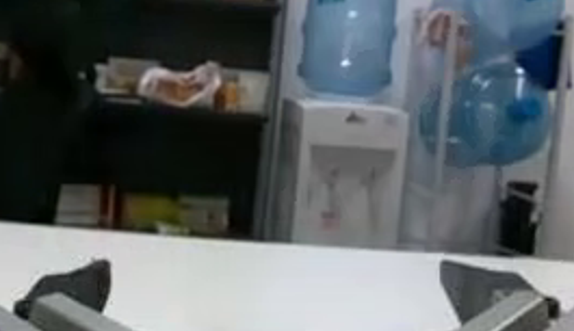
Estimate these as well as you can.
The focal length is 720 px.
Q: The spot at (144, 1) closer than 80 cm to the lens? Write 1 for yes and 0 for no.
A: 0
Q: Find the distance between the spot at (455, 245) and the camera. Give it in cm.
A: around 237 cm
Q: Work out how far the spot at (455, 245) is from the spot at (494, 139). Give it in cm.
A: around 58 cm
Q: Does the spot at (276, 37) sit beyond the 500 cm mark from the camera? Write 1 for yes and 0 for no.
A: 0
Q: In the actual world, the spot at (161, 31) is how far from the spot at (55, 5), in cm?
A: around 68 cm
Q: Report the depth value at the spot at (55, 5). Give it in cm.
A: around 143 cm
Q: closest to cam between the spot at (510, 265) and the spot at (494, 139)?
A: the spot at (510, 265)
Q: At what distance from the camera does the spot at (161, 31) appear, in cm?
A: around 210 cm
